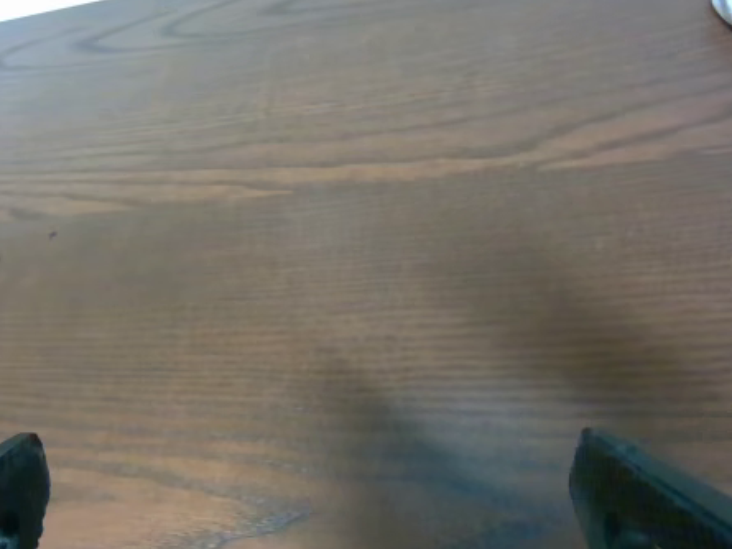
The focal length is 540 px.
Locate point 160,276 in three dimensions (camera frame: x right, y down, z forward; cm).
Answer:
(-11.3, 0.1, 28.3)

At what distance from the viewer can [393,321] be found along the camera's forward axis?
0.807 feet

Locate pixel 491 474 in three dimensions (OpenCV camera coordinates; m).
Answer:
(0.045, 0.073, 0.200)

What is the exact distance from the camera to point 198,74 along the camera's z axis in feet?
1.354

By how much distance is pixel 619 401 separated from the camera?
0.211m

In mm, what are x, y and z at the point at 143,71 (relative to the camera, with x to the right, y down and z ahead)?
(-187, -171, 430)

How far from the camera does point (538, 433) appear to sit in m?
0.207

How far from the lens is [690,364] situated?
0.217 meters

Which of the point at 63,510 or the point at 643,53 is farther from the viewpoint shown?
the point at 643,53

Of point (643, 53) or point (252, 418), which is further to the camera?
point (643, 53)

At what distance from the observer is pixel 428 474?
203mm

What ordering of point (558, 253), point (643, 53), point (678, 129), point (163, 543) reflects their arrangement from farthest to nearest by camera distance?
point (643, 53)
point (678, 129)
point (558, 253)
point (163, 543)

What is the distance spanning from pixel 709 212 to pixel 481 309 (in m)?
0.114

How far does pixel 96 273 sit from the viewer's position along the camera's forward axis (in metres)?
0.293

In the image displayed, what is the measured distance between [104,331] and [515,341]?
20.2 centimetres

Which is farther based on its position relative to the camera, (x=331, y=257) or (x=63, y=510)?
(x=331, y=257)

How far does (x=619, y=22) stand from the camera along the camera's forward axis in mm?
364

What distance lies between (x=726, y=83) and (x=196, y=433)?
12.99 inches

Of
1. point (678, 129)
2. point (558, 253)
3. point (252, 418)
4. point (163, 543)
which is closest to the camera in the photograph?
point (163, 543)

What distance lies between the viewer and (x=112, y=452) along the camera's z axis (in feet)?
0.731

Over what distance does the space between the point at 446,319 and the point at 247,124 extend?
0.205m

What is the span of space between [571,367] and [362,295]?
0.310ft

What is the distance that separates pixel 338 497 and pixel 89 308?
6.81 inches
